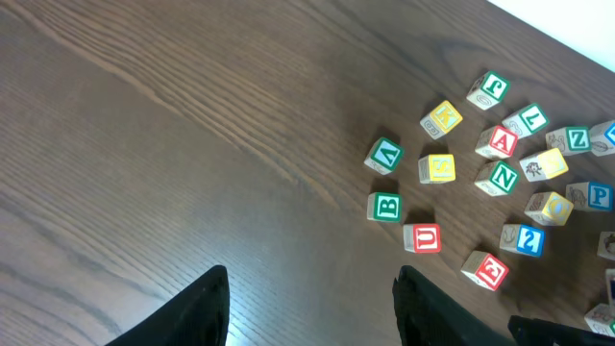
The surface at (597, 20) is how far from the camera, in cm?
about 38.0 cm
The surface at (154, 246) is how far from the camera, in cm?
about 35.1 cm
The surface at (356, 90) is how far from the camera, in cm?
about 39.3 cm
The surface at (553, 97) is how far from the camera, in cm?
about 40.8 cm
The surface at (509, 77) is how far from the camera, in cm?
about 40.8 cm
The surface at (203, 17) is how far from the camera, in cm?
about 39.5 cm
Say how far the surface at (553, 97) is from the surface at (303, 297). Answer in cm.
about 41.1 cm
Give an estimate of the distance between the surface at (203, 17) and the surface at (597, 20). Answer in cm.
about 48.8 cm
